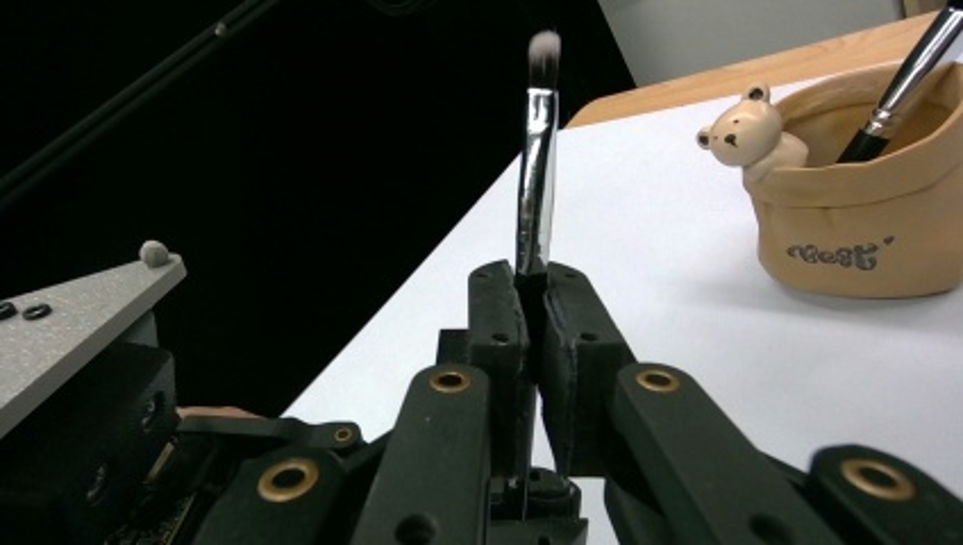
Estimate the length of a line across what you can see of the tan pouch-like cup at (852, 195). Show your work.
Real size: about 9.7 cm
Opposite edges: (852, 73), (852, 296)
Apparent size = 296 - 73 = 223 px
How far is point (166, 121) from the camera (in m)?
1.039
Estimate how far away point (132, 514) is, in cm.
11.4
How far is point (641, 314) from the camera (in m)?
0.295
